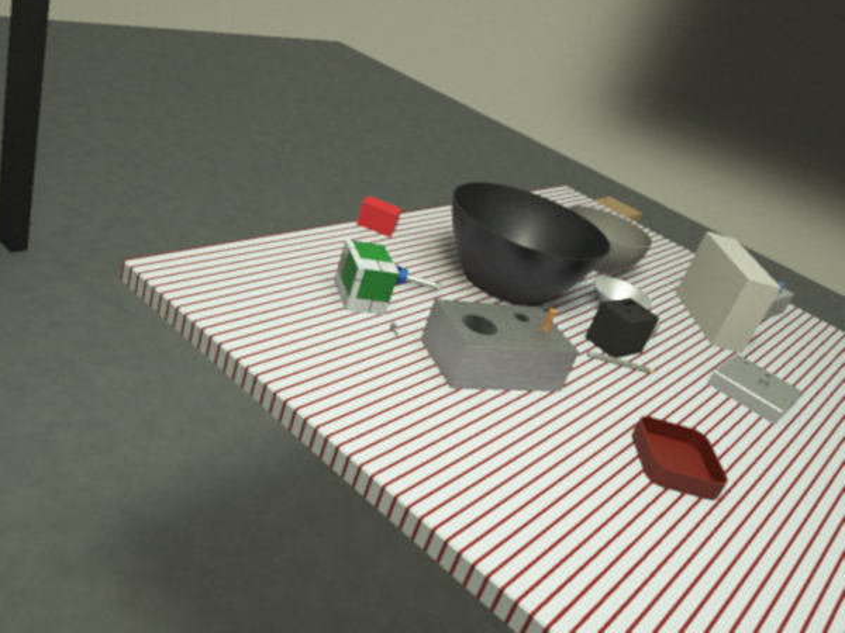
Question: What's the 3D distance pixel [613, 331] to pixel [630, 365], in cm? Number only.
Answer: 5.2

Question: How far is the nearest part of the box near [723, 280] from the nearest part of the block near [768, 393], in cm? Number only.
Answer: 5.2

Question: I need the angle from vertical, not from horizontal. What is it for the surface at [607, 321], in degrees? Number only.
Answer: 0

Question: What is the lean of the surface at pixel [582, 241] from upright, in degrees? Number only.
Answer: 21

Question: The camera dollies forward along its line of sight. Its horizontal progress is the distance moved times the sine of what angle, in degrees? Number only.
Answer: 62

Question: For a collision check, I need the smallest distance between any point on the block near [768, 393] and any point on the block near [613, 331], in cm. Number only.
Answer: 9.7

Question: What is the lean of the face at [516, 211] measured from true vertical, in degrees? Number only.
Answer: 22

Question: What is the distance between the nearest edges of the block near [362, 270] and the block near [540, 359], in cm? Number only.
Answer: 6.1

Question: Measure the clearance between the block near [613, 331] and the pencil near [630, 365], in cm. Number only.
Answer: 0.7

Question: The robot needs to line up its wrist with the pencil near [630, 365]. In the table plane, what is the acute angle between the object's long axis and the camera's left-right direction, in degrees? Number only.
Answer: 0

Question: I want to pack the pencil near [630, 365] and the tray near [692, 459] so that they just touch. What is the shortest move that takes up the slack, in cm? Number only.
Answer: 14.9

